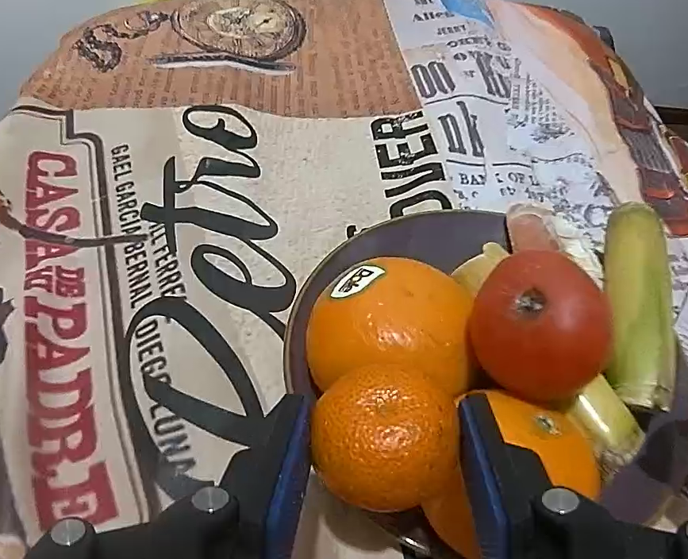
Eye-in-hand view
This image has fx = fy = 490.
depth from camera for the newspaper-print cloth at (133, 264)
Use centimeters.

25.2

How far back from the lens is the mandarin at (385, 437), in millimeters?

101

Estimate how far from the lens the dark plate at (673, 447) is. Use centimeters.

17.1

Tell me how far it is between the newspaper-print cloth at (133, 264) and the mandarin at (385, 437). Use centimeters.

20.1

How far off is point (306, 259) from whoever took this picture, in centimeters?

26.5

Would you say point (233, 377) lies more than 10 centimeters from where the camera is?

Yep.

